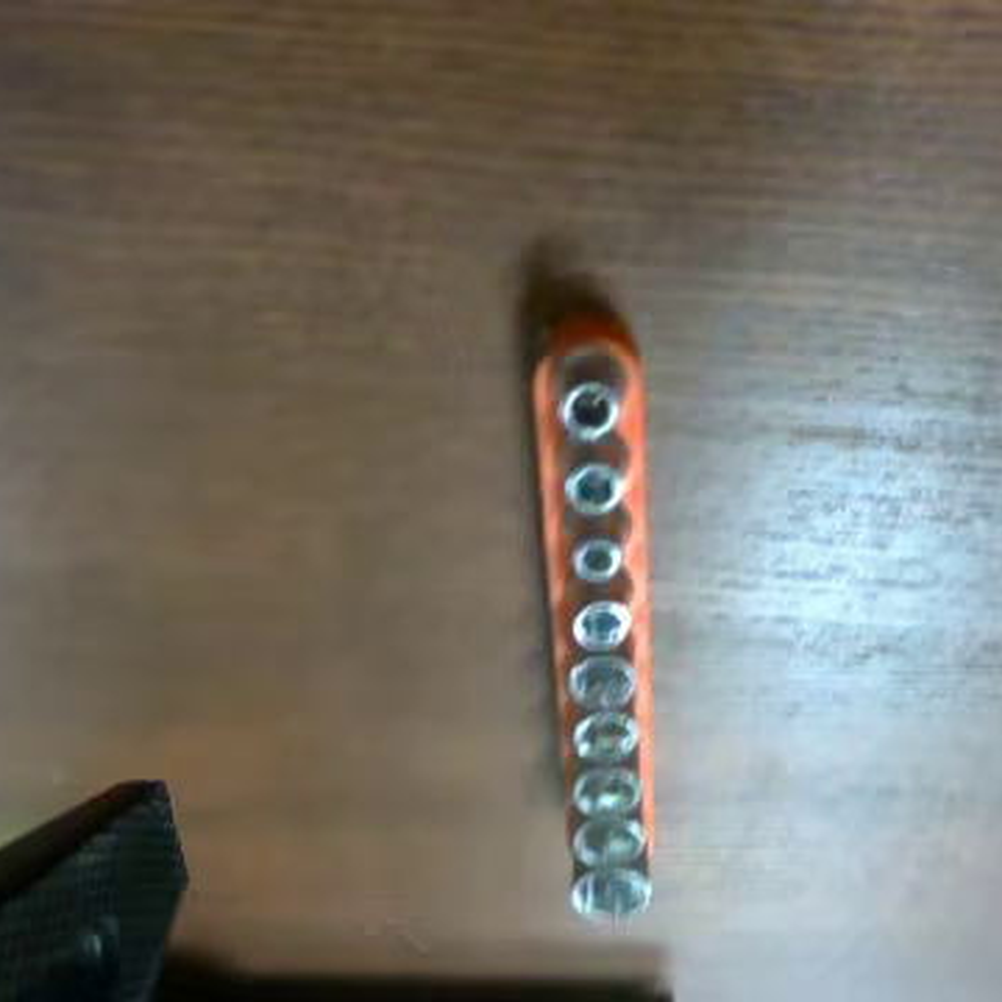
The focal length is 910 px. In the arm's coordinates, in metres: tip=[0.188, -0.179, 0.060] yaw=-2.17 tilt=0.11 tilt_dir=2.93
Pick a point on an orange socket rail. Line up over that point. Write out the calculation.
Orange socket rail: pixel (588, 374)
Going straight down, the gripper lands at: (588, 554)
Offset right in the picture ≈ 0.000 m
Offset up in the picture ≈ 0.027 m
Picture right, in the arm's axes = (cos(yaw), sin(yaw)) = (cos(-2.17), sin(-2.17)) = (-0.564, -0.826)
Picture up, in the arm's axes = (-sin(yaw), cos(yaw)) = (0.826, -0.564)
Move = offset right * picture right + offset up * picture up = 0.000 * (-0.564, -0.826) + 0.027 * (0.826, -0.564) = (0.022, -0.015) m
New position = tip + move = (0.188, -0.179) + (0.022, -0.015) = (0.210, -0.194) m
Length of the move = sqrt(0.022^2 + (-0.015)^2) = 0.027 m
Already lined up (within 0.02 m)? 0.027 >= 0.02, so no
